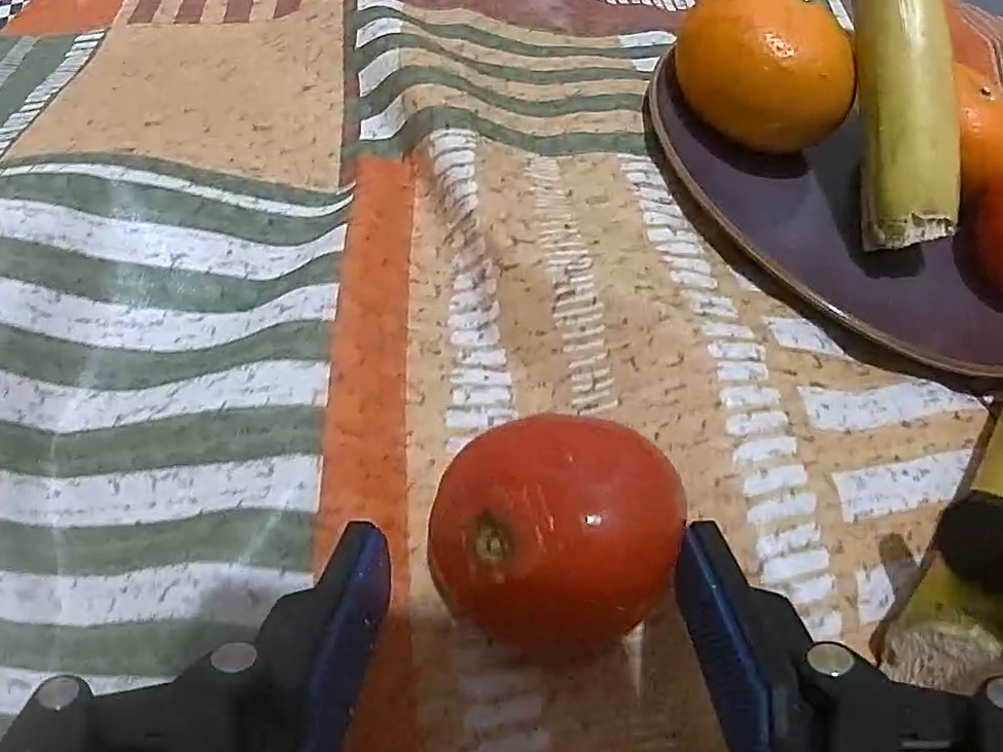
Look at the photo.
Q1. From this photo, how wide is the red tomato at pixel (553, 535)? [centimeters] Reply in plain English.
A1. The breadth of the red tomato at pixel (553, 535) is about 4.3 cm.

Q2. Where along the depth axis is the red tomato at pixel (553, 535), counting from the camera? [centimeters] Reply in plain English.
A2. Looking through the camera, the red tomato at pixel (553, 535) is about 9.6 cm away.

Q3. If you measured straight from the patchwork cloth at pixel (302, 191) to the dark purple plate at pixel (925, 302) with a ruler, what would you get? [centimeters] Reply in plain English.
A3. Between the patchwork cloth at pixel (302, 191) and the dark purple plate at pixel (925, 302), the distance is 20.4 cm.

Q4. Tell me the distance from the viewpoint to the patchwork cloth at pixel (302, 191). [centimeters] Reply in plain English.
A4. The distance from the camera to the patchwork cloth at pixel (302, 191) is 18.0 cm.

